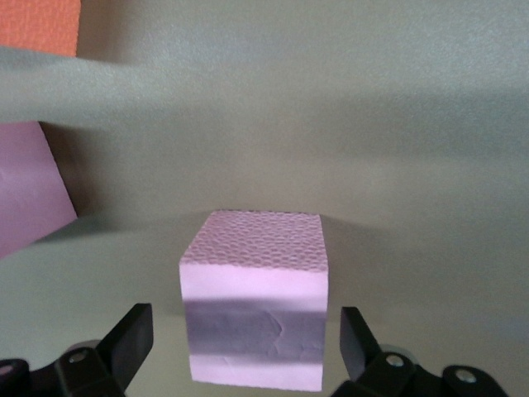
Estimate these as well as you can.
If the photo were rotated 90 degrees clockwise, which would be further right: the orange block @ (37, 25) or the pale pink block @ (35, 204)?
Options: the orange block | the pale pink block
the orange block
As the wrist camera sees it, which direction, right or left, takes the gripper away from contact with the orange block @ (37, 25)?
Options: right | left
right
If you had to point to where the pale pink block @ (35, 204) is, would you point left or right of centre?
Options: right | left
left
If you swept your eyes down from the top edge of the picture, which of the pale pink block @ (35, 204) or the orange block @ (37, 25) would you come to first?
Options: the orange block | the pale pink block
the orange block
